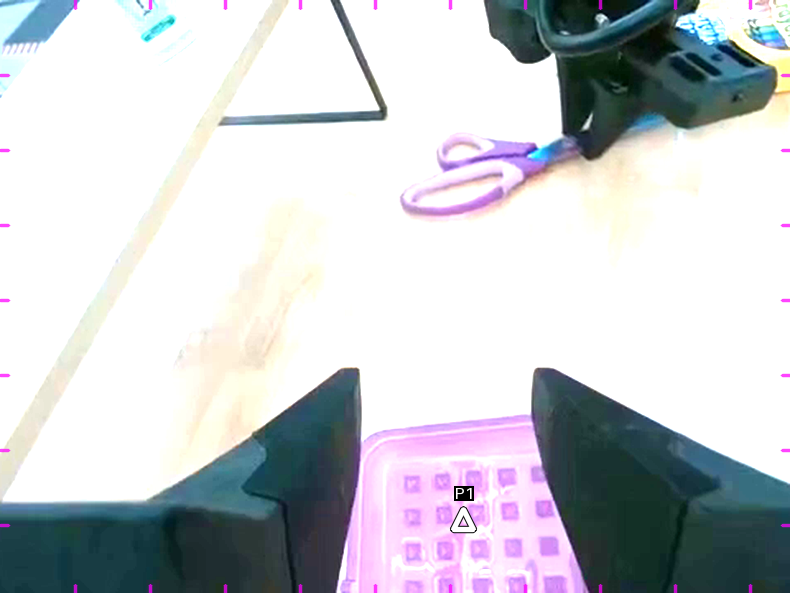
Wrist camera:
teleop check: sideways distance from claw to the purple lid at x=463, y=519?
21 mm right
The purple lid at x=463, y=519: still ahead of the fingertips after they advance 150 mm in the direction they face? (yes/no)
no
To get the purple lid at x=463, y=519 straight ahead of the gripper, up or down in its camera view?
down
